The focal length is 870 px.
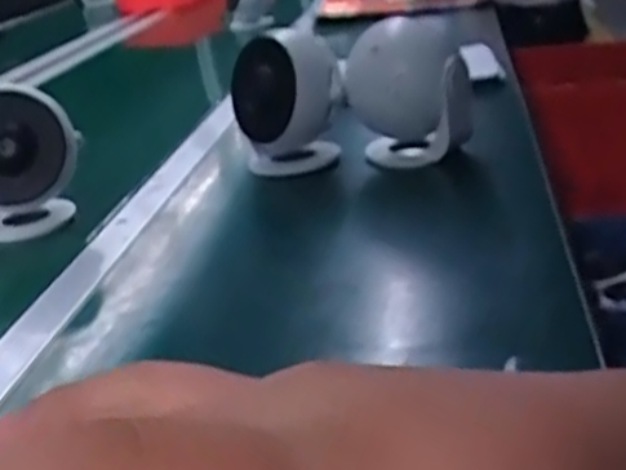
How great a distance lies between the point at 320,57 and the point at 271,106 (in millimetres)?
63

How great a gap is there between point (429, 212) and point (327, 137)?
0.139 m

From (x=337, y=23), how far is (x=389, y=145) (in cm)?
115.6

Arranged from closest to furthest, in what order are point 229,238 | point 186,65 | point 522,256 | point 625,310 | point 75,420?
point 75,420 < point 522,256 < point 229,238 < point 625,310 < point 186,65

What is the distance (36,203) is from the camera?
0.788 metres

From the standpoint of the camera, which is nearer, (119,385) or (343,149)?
(119,385)

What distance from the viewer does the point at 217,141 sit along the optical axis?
86.6 centimetres

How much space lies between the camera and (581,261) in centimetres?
164.6

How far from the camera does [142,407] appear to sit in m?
0.161

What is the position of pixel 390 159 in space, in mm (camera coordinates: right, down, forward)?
(74, -72, 838)

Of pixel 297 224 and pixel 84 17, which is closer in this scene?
pixel 297 224

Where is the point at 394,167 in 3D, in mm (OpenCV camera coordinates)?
(78, -65, 839)

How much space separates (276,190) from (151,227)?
0.169m

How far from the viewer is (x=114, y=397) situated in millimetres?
163

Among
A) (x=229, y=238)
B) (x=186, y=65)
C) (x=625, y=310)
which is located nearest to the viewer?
(x=229, y=238)

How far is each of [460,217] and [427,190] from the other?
0.062 m

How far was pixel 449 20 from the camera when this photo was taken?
1.731m

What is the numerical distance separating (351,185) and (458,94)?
0.426 feet

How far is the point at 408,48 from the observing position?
2.511 ft

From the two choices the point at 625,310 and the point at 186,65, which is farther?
the point at 186,65

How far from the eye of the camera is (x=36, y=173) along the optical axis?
767mm

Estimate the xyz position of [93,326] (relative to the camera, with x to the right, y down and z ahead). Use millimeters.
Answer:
(-151, 63, 596)

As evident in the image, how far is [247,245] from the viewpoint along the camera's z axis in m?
0.756
